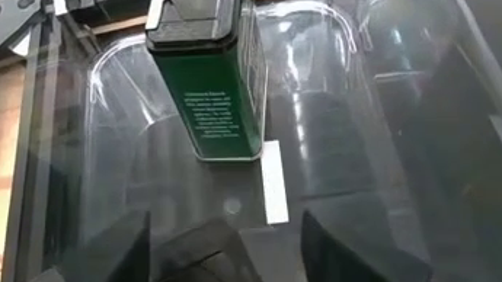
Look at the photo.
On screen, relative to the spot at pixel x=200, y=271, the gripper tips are higher.
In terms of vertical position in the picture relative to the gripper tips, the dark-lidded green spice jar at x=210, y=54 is further up.
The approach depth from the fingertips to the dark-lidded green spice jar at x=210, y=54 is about 63 mm.
